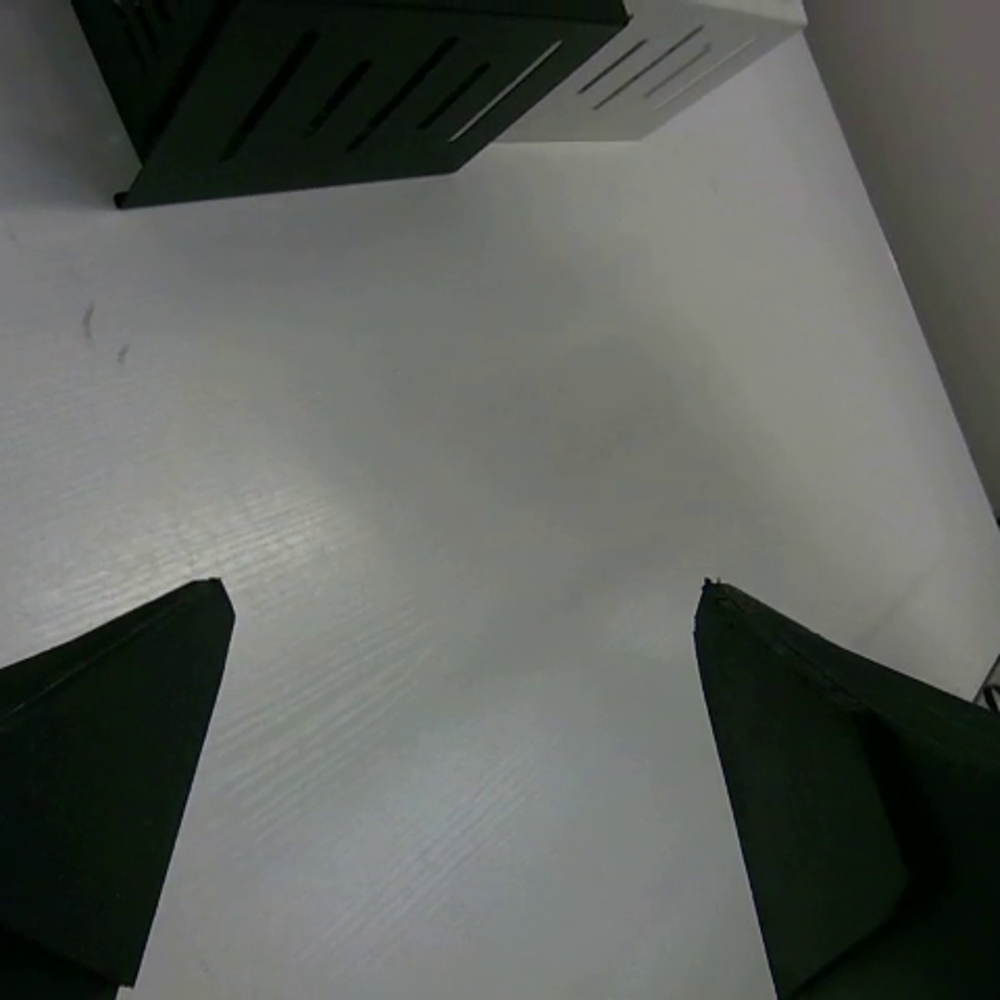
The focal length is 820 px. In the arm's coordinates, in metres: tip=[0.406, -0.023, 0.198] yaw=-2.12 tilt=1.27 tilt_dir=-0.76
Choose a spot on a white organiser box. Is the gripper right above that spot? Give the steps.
White organiser box: pixel (680, 46)
Going straight down, the gripper lands at: (172, 695)
Gap right in the picture ≈ 0.194 m
Gap up in the picture ≈ 0.337 m
Picture right, in the arm's axes = (cos(yaw), sin(yaw)) = (cos(-2.12), sin(-2.12)) = (-0.522, -0.853)
Picture up, in the arm's axes = (-sin(yaw), cos(yaw)) = (0.853, -0.522)
Move = gap right · picture right + gap up · picture up = 0.194 · (-0.522, -0.853) + 0.337 · (0.853, -0.522) = (0.186, -0.341) m
Target = tip + move = (0.406, -0.023) + (0.186, -0.341) = (0.592, -0.364) m
Length of the move = √(0.186² + (-0.341)²) = 0.388 m
Lined up (within 0.02 m)? 0.388 ≥ 0.02, so no
